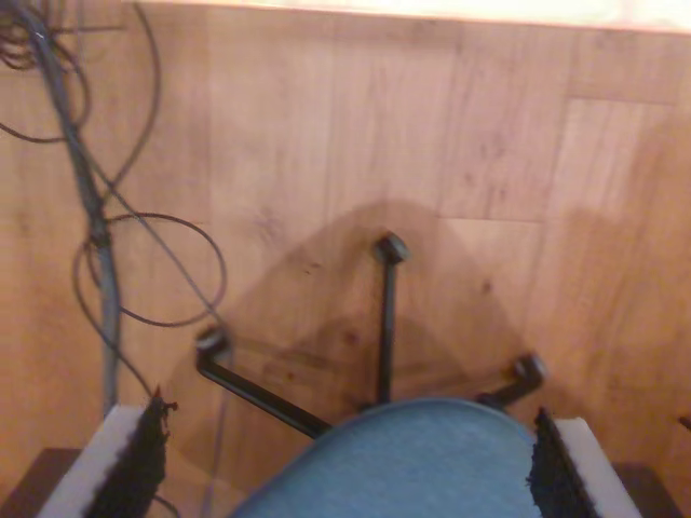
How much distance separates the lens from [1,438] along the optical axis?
98.6cm

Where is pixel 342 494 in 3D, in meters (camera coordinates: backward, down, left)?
(-0.599, 0.216, 0.010)

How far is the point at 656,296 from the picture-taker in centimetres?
92.9

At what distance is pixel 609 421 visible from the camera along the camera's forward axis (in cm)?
101.3

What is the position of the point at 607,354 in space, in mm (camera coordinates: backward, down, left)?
(-964, 143, -370)

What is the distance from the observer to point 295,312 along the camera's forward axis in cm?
91.9

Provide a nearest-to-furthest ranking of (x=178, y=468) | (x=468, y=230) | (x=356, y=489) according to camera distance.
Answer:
(x=356, y=489), (x=468, y=230), (x=178, y=468)

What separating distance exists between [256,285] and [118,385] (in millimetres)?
261

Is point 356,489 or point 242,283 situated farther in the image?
point 242,283

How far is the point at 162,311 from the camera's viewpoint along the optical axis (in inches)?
36.11

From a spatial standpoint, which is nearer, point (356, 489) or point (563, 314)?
point (356, 489)

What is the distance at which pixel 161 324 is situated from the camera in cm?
92.5

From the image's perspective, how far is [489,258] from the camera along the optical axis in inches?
35.16

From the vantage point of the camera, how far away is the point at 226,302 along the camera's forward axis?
2.972ft

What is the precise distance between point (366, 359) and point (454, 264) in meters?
0.19

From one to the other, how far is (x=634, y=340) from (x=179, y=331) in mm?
651

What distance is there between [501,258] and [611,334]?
0.686 ft

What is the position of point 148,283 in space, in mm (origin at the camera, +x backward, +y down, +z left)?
(-900, 37, 279)

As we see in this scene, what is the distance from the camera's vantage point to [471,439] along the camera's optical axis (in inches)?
24.26

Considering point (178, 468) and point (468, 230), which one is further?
point (178, 468)

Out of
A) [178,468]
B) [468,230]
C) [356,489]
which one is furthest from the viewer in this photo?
[178,468]

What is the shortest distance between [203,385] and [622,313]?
0.61 m

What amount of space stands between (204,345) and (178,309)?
64mm
